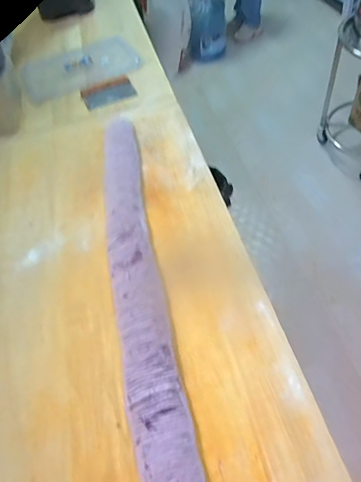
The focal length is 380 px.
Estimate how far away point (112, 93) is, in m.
1.130
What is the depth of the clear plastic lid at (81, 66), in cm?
125.2
